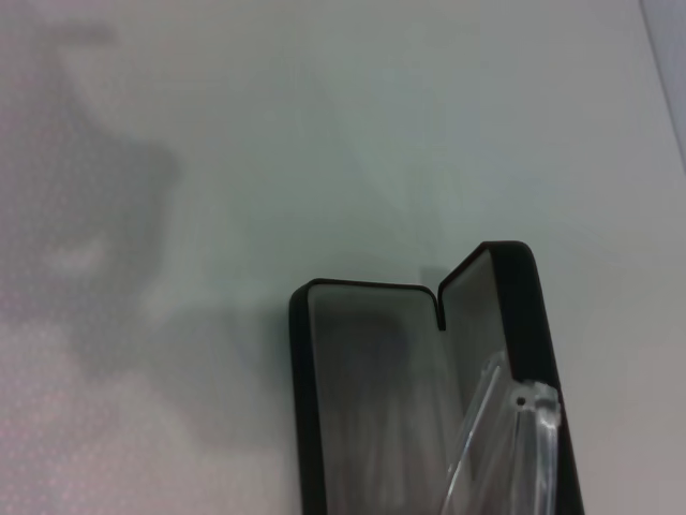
closer to camera: pixel column 345, row 102 or pixel column 50, row 166?
Answer:
pixel column 50, row 166
Please report the distance between the lens and pixel column 6, row 111. (Unit: centimetres)
Answer:
23.2
What's the camera-distance offset of pixel column 318, row 192 beyond pixel column 28, row 212, in centimetres?
Answer:
5.1
Quick one: pixel column 66, row 283 or pixel column 481, row 118, which is farther out from the camera?
Answer:
pixel column 481, row 118
Between pixel column 345, row 102 and pixel column 66, row 283, how far is it, in centimetres?
Answer:
14.7
